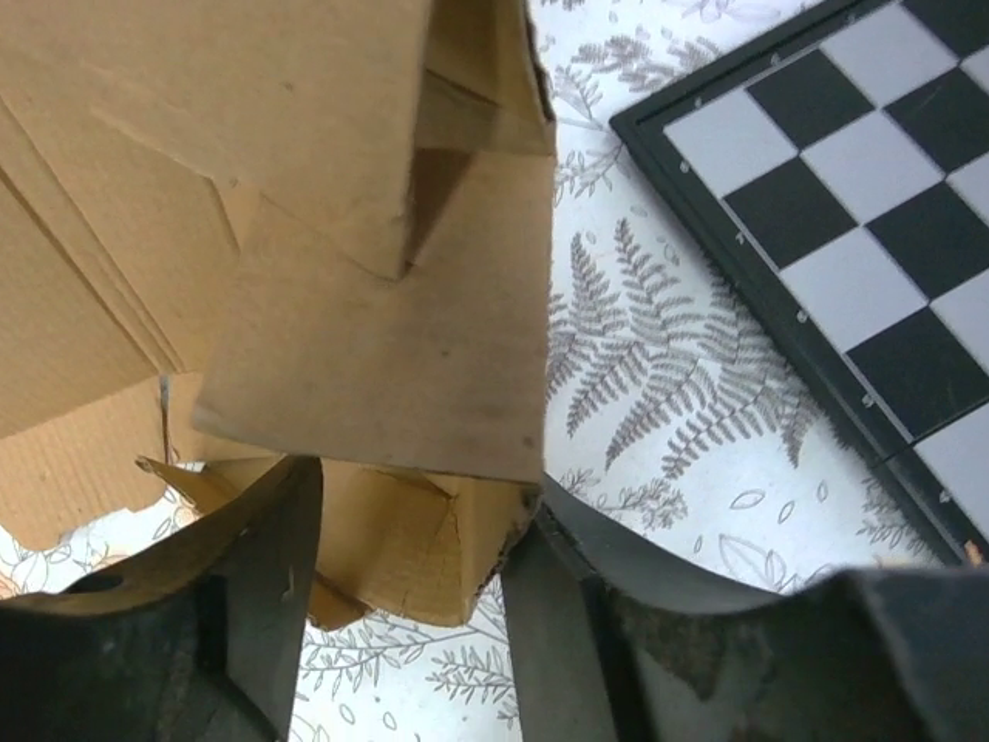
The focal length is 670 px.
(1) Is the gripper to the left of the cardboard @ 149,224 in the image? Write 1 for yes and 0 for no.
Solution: 0
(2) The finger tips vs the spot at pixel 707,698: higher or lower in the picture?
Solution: higher
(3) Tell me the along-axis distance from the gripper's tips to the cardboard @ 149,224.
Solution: 7.4cm
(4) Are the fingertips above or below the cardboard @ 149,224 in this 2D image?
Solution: below
